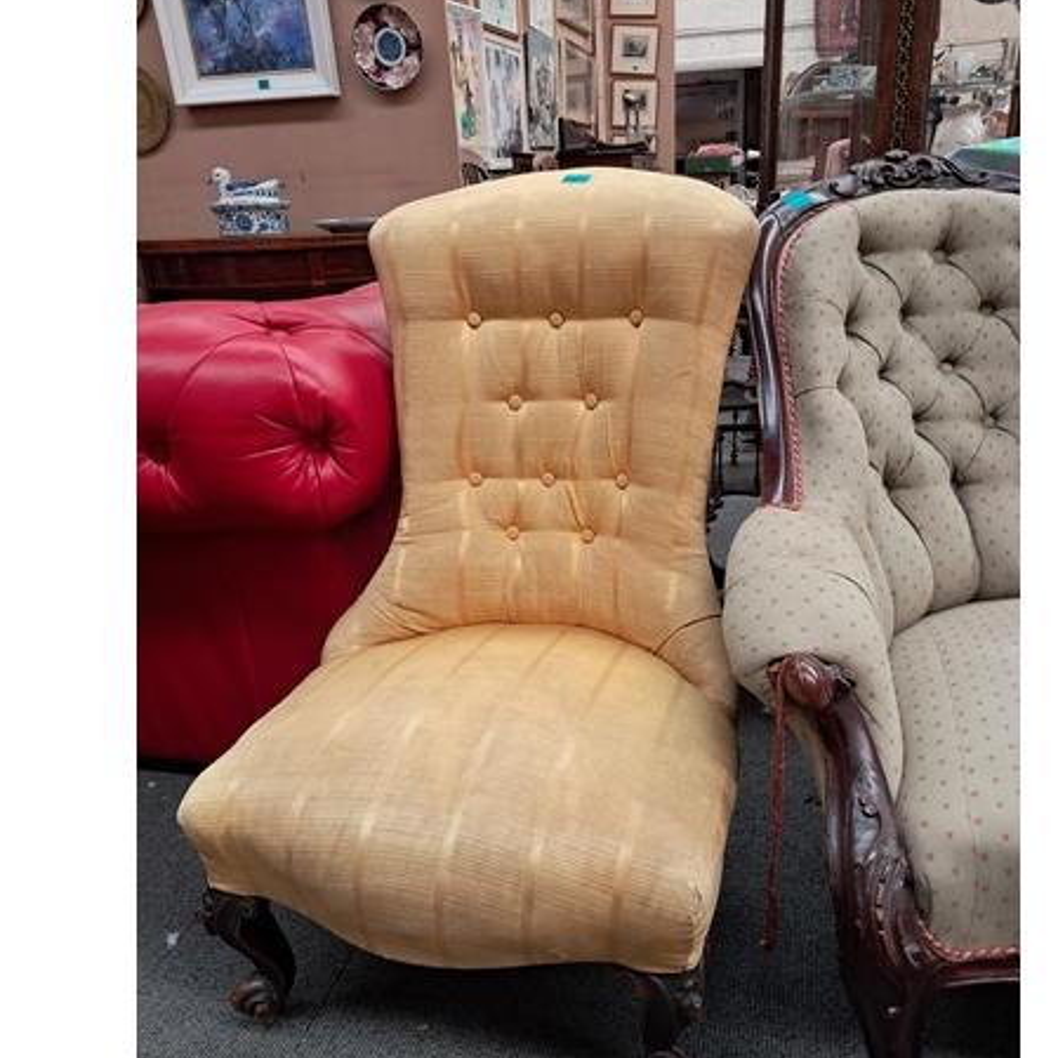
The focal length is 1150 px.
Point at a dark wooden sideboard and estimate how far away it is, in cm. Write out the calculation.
Location: (253, 267)
Edges: (140, 272), (371, 262)
Span in pixels = √((371 − 140)² + (272 − 262)²) = 231 px
Actual span ≈ 56.5 cm
Depth = focal length × actual span ÷ span in pixels = 1150 × 56.5 ÷ 231 = 281.3 cm
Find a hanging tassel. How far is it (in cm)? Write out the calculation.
Location: (776, 804)
Edges: (769, 953), (781, 663)
Span in pixels = √((781 − 769)² + (953 − 663)²) = 290 px
Actual span ≈ 30.5 cm
Depth = focal length × actual span ÷ span in pixels = 1150 × 30.5 ÷ 290 = 120.9 cm
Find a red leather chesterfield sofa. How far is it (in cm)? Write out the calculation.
Location: (250, 500)
Edges: (194, 759), (298, 302)
Span in pixels = √((298 − 194)² + (759 − 302)²) = 469 px
Actual span ≈ 64.8 cm
Depth = focal length × actual span ÷ span in pixels = 1150 × 64.8 ÷ 469 = 158.9 cm
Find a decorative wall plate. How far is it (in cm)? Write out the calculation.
Location: (387, 48)
Edges: (375, 3), (397, 88)
Span in pixels = √((397 − 375)² + (88 − 3)²) = 88 px
Actual span ≈ 21.6 cm
Depth = focal length × actual span ÷ span in pixels = 1150 × 21.6 ÷ 88 = 282.3 cm
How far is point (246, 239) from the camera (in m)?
2.787
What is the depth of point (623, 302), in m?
1.468
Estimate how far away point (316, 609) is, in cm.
166.7
